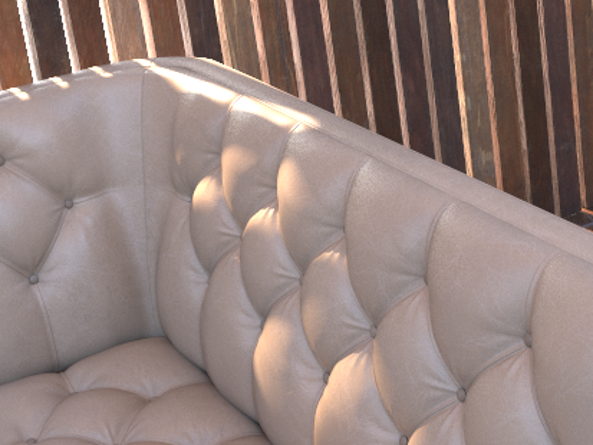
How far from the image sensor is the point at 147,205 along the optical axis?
2.81 meters

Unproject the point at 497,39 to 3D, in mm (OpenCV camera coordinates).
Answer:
(553, -504, 3501)

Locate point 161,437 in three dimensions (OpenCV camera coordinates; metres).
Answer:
(-0.26, 0.41, 2.49)

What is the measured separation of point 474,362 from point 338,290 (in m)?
0.36

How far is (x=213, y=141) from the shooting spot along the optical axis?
8.43 ft

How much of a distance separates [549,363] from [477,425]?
0.18 meters

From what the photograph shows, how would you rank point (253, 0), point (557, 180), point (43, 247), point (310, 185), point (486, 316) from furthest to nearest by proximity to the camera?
1. point (557, 180)
2. point (253, 0)
3. point (43, 247)
4. point (310, 185)
5. point (486, 316)

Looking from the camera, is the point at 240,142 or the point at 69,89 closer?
the point at 240,142

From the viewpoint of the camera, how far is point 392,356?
1.98 metres

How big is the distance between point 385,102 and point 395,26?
21 centimetres

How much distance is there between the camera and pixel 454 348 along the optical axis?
1857 mm

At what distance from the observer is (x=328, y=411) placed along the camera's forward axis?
7.07 feet

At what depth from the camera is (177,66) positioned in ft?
9.15

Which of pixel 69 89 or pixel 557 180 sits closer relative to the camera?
pixel 69 89

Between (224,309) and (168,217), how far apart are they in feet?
1.10

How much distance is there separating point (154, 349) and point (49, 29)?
30.2 inches

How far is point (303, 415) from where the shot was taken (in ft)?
7.44

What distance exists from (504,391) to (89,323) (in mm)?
1244

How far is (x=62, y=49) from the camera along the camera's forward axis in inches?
114

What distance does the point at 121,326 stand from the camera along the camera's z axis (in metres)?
2.82

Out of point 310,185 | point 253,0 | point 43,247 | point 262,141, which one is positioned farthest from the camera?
point 253,0

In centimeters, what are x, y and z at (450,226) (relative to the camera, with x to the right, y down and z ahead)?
(22, 0, 189)

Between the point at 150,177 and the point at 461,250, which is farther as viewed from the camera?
the point at 150,177
